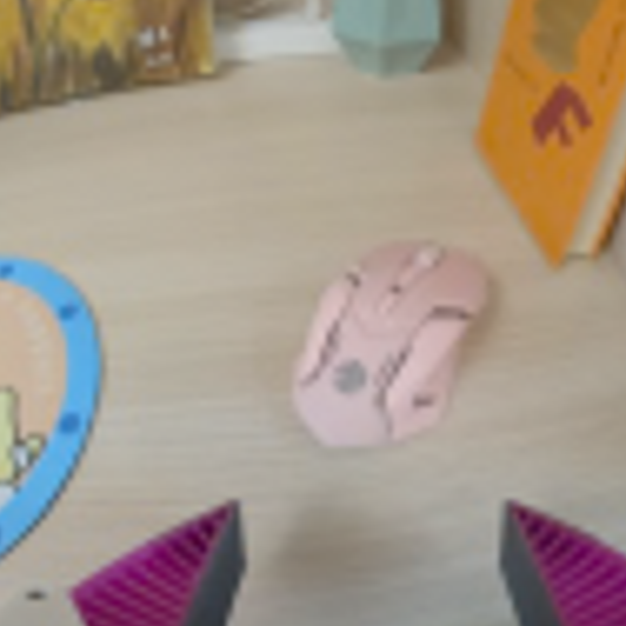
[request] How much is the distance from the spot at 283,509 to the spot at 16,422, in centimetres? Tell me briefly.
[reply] The distance from the spot at 283,509 to the spot at 16,422 is 13.6 centimetres.
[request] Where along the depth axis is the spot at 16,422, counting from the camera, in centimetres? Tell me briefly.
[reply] Looking through the camera, the spot at 16,422 is about 25.1 centimetres away.
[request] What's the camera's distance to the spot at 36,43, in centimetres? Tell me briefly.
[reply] Measured from the camera, the spot at 36,43 is 44.2 centimetres away.
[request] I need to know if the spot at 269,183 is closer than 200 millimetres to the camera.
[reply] no
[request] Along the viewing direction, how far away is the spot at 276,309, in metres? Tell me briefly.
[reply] In this image, the depth of the spot at 276,309 is roughly 0.296 metres.
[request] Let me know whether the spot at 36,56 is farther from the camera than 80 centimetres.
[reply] no
